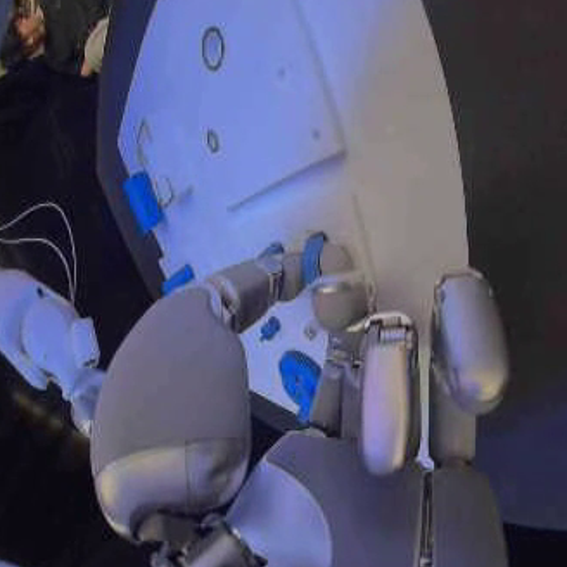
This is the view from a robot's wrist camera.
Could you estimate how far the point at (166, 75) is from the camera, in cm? approx. 15.0 cm
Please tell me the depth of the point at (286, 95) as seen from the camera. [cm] approx. 10.2 cm
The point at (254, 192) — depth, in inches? approx. 5.8 in
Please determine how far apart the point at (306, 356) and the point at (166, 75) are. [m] approx. 0.232 m
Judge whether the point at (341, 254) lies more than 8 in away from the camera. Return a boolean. false
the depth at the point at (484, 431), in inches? approx. 4.4 in
